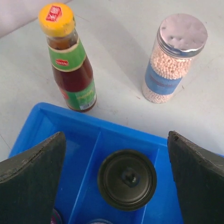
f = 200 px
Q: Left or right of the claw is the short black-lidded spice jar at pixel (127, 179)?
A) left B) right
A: B
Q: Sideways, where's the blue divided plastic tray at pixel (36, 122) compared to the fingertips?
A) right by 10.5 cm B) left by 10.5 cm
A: B
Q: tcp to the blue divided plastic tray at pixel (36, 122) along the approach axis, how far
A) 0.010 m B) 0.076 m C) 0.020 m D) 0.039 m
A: B
